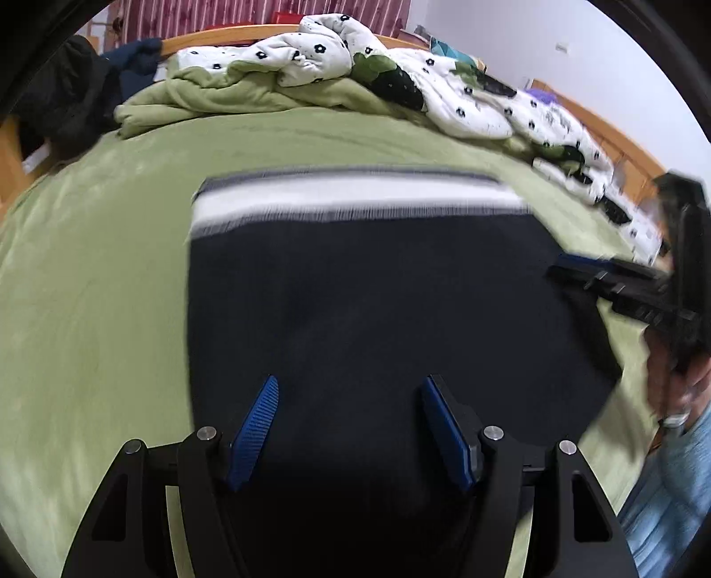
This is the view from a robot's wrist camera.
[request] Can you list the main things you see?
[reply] Bed, green sheet, black cloth, patterned quilt, grippers, a hand
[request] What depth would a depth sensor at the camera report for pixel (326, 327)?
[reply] I'd estimate 13.2 cm.
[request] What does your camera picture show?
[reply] A black cloth with a white band lies on a green-covered bed, with a bunched-up patterned quilt behind it, your gripper in front and another hand-held gripper at the right.
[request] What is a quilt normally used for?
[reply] Keeping warm in bed
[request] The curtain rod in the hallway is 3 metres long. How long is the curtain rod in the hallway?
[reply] The curtain rod in the hallway is 3 metres long.
